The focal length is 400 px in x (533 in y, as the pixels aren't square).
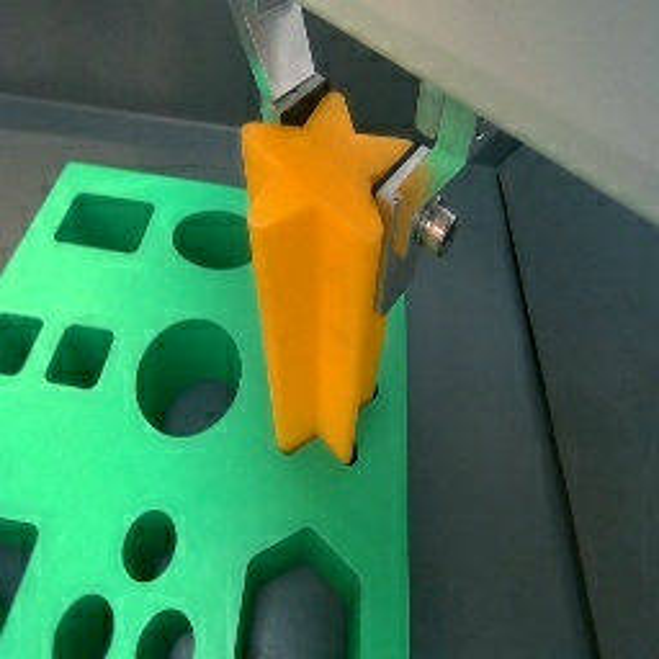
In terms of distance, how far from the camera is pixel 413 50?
78 mm

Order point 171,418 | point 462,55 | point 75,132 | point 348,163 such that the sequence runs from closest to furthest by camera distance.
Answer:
point 462,55, point 348,163, point 171,418, point 75,132

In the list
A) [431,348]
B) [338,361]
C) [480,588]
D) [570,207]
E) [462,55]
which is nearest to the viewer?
[462,55]

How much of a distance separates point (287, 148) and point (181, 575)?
0.135 metres

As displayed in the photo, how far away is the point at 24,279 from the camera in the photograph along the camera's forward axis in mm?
225

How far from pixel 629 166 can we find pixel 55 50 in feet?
1.480

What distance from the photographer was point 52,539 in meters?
0.167

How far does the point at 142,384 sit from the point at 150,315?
2.9 centimetres

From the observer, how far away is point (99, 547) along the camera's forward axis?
167 millimetres

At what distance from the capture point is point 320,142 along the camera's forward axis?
0.122 meters

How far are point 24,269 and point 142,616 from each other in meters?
0.165

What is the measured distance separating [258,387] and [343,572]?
0.078 m

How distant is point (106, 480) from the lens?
180mm

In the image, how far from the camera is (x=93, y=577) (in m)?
0.162

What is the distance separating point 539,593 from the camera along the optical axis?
0.221m

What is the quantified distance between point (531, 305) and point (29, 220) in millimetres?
394

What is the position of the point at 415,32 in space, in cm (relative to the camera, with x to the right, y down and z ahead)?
(1.8, -4.3, 7.6)

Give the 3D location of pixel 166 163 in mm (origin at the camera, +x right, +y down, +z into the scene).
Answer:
(-139, -111, 356)

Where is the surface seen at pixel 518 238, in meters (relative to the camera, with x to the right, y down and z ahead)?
(0.167, -0.058, 0.338)

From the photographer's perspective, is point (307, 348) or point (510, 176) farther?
point (510, 176)

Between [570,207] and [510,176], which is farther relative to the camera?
[510,176]

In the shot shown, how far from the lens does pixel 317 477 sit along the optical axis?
188 mm

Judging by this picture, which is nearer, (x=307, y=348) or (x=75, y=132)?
(x=307, y=348)
